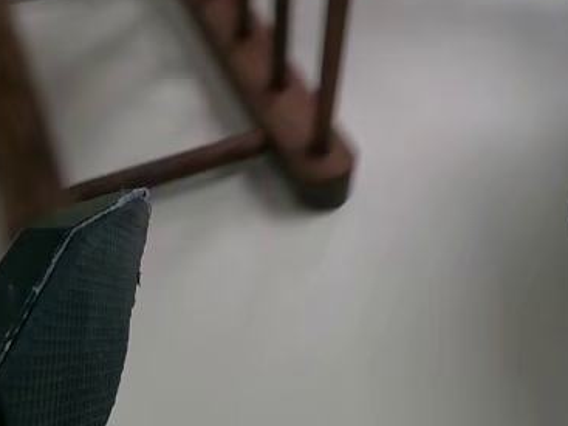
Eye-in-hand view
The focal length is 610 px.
### Measure how far point (423,386) and point (19,242) are from each other. Measure in cm. Tell me briefly.
Measured point to point, point (423,386) and point (19,242) are 13.6 centimetres apart.

### At what distance from the camera does point (423,386) appear? Measure in cm. Tell me briefly.
In this image, the depth of point (423,386) is roughly 18.1 centimetres.

### how about point (19,242), is it farther than 10 centimetres from the camera
(yes/no)
No.

### Quick check: how far is point (75,146) from point (0,341)? Measure in cm. Tell me briefly.
The real-world distance between point (75,146) and point (0,341) is approximately 18.5 centimetres.

### Say which is nearer to the lens: point (530,42) or point (75,146). Tell me briefly.
Between point (530,42) and point (75,146), the one that comes first in depth is point (75,146).

